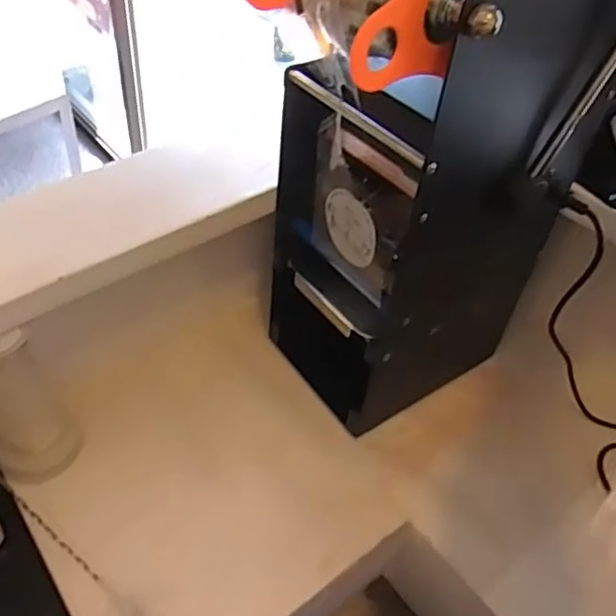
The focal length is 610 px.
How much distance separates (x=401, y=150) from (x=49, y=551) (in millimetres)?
569

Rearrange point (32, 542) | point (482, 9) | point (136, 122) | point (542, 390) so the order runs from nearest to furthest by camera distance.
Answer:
point (482, 9) → point (32, 542) → point (542, 390) → point (136, 122)

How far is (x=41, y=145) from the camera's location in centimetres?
248.9

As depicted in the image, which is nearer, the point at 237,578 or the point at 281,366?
the point at 237,578

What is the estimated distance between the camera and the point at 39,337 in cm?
76.9

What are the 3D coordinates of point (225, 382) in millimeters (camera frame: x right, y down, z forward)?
(-117, 105, 860)

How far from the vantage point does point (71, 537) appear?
686 millimetres

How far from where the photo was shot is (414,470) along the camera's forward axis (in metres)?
0.821

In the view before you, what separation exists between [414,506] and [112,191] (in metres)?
0.540

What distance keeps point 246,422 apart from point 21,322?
13.87 inches

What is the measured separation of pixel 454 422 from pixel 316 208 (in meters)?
0.368

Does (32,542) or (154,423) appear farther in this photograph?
(154,423)

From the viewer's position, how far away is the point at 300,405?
86.8cm

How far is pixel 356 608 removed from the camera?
98.9 centimetres

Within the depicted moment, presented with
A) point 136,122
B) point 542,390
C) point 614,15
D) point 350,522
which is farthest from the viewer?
point 136,122

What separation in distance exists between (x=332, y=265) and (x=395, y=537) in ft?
1.092

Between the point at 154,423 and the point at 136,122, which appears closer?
the point at 154,423

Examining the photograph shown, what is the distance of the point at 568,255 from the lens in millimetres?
873

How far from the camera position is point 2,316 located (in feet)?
1.844

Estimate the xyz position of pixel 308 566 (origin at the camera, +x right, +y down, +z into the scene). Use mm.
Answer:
(-2, 298, 721)

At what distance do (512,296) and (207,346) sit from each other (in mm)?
416

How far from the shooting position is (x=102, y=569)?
0.674 metres

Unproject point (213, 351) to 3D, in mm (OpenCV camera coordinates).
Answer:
(-137, 63, 876)
